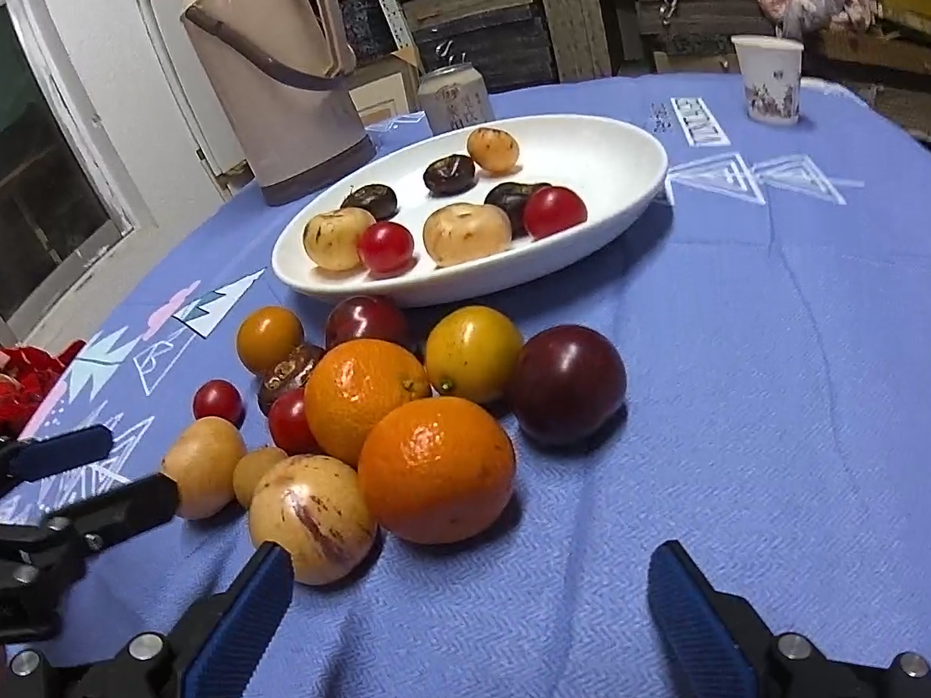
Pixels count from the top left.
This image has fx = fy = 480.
What's the grasp width for the orange near column 439, row 459? A rough figure will do. Answer: Around 0.05 meters.
Which one is less deep in the scene, the glossy red tomato near column 552, row 209 or the plate near column 613, row 163? Answer: The glossy red tomato.
How far is the glossy red tomato near column 552, row 209 from the orange near column 439, row 459? A rough figure will do. Answer: Around 0.16 meters.
Please report the distance between the lens and the orange near column 439, row 459. A rough figure will do. Answer: Around 0.13 meters.
